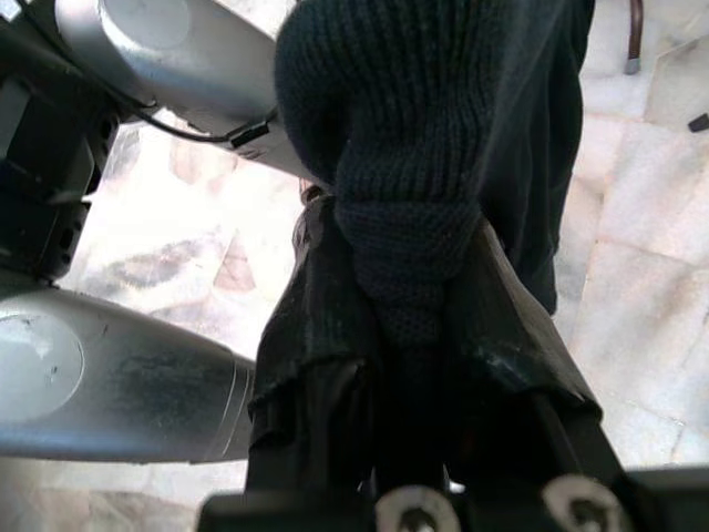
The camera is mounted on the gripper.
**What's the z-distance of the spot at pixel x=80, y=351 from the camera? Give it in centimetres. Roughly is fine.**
Approx. 23cm.

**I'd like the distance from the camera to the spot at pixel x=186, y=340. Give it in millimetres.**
Approx. 282mm.

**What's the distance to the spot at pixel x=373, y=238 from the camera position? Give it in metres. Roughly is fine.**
Approx. 0.06m.

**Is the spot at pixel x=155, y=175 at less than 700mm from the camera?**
No.

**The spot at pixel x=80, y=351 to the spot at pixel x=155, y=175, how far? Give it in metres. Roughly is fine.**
Approx. 0.96m.

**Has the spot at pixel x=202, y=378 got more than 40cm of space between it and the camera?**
No.

